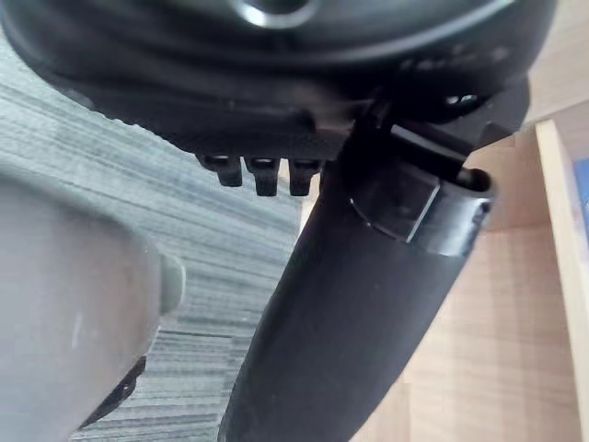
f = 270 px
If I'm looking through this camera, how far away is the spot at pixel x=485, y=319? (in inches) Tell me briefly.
Depth: 24.8 inches.
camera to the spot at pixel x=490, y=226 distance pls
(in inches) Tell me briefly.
The camera is 25.2 inches from the spot at pixel x=490, y=226.
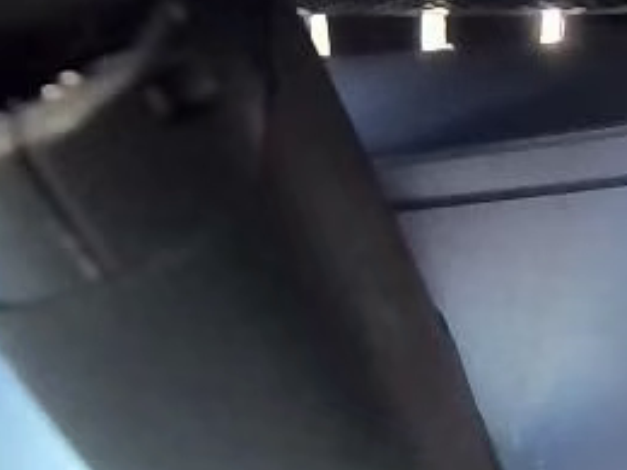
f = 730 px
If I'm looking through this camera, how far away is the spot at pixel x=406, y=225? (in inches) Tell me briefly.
Depth: 3.1 inches.
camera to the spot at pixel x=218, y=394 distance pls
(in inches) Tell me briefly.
The camera is 2.5 inches from the spot at pixel x=218, y=394.
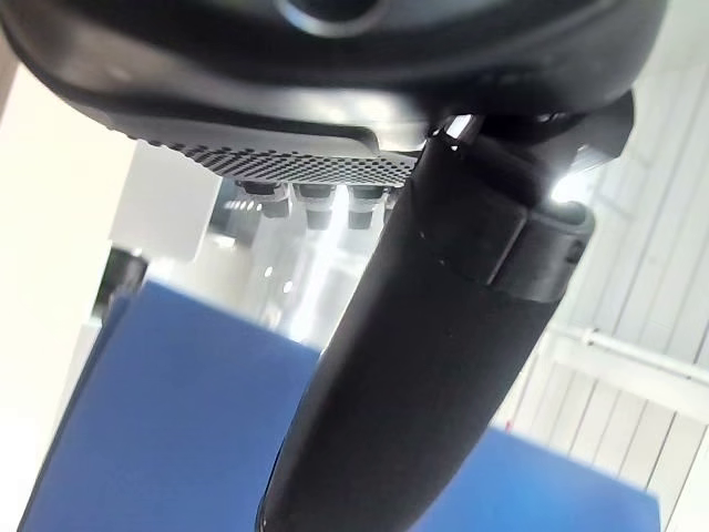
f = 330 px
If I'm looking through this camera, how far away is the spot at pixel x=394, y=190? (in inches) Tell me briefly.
Depth: 4.8 inches.
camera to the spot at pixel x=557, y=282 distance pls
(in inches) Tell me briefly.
The camera is 2.0 inches from the spot at pixel x=557, y=282.
